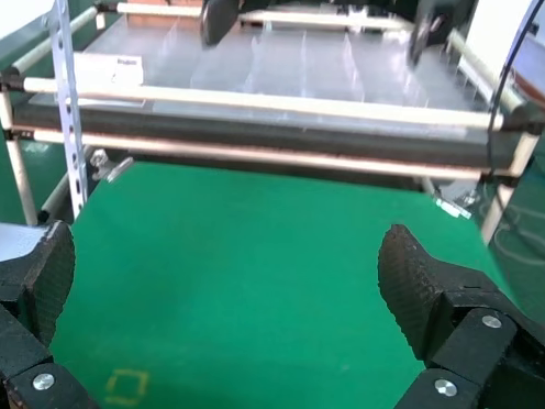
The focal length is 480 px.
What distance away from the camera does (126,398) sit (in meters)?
0.439

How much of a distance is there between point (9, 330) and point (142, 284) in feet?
1.582

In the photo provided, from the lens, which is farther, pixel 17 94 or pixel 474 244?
pixel 17 94

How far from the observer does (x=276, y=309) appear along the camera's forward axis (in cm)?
55.6

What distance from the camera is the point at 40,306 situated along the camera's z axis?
114mm

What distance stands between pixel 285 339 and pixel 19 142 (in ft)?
2.653

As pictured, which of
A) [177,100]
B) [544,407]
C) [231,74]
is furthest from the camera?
[231,74]

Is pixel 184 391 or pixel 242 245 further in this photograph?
pixel 242 245

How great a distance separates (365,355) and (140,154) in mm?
638

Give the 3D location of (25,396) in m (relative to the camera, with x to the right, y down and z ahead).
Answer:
(-0.043, 0.034, 0.077)

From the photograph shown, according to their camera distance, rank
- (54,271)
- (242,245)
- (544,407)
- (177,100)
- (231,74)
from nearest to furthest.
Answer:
(544,407) < (54,271) < (242,245) < (177,100) < (231,74)

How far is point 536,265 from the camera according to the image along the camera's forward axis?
6.683 ft

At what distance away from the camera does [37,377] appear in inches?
3.20

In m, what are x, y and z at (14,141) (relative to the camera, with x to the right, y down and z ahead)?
(-0.572, -0.142, 0.994)

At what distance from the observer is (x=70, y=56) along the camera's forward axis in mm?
605

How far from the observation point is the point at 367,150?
945 millimetres

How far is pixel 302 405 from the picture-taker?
18.13 inches

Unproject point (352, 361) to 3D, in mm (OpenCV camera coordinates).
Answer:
(81, 163, 511)

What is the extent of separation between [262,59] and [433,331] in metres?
1.109

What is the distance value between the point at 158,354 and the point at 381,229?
0.367 meters

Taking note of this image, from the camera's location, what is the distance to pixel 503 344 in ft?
0.342

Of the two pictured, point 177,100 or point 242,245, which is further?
point 177,100

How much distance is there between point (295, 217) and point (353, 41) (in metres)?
0.837
